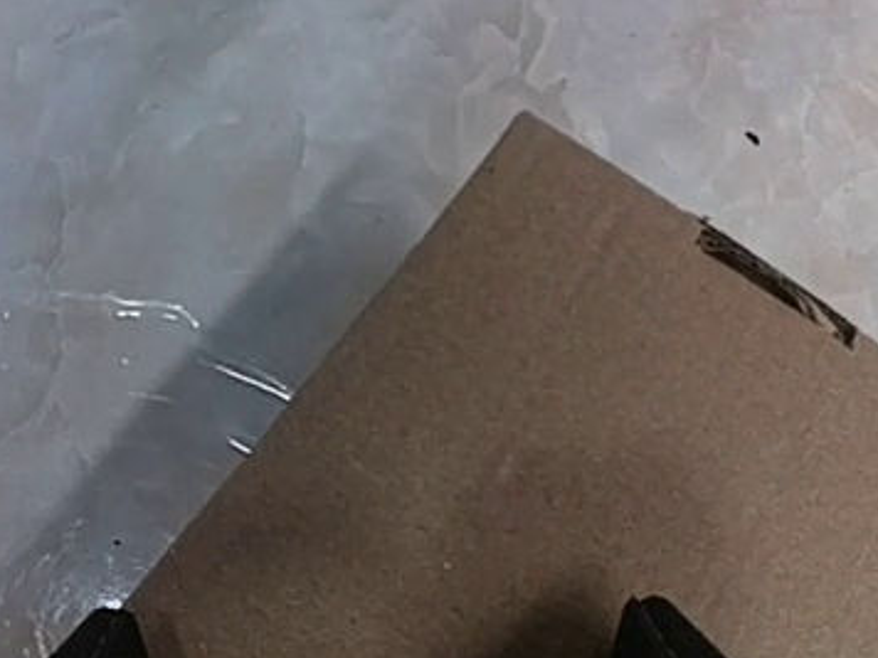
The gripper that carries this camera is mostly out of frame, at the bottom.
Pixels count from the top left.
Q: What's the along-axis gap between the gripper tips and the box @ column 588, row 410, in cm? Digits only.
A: 2.7
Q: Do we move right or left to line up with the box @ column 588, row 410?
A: right
